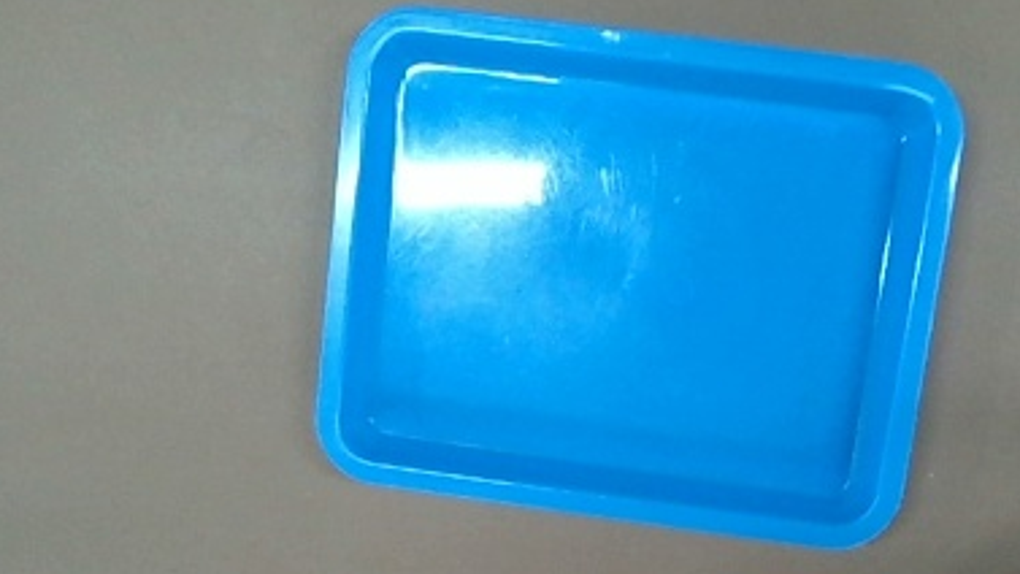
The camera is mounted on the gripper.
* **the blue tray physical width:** 0.330 meters
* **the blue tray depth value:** 0.599 meters
